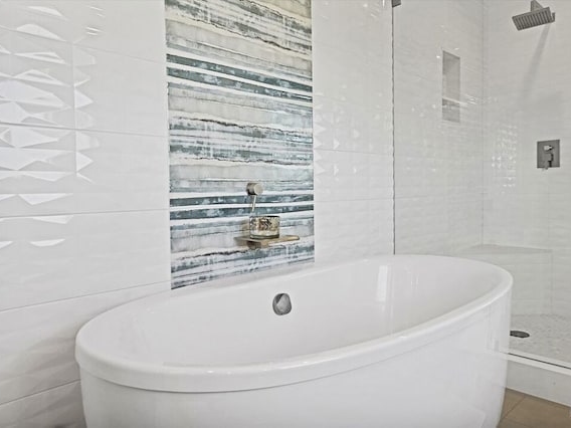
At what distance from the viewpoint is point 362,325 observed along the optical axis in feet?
7.39

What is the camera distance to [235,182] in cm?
206

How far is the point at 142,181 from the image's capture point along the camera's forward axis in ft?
5.63

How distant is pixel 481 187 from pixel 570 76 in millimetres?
750

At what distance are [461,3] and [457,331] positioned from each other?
7.55 feet

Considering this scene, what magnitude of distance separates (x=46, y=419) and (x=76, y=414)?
9cm

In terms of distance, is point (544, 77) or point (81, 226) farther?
point (544, 77)

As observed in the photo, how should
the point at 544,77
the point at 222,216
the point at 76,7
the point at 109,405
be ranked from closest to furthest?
the point at 109,405 < the point at 76,7 < the point at 222,216 < the point at 544,77

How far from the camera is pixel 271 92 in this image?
7.22 ft

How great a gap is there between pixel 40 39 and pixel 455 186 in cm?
229

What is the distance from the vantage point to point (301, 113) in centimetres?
233

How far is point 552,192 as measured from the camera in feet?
8.76

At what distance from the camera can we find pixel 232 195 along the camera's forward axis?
2.04m

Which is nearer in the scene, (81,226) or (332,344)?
(81,226)

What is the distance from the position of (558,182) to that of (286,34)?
5.52ft

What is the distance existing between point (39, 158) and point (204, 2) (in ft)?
2.99

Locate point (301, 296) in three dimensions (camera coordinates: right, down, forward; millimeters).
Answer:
(65, 345, 2034)

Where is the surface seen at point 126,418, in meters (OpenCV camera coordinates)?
(-0.33, 0.43, 1.04)

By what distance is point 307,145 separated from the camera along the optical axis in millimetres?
2373

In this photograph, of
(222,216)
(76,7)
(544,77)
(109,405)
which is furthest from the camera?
(544,77)

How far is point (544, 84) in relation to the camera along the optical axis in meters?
2.73

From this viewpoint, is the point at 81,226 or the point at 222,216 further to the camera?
the point at 222,216

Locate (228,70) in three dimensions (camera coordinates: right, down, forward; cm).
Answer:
(-23, -59, 201)
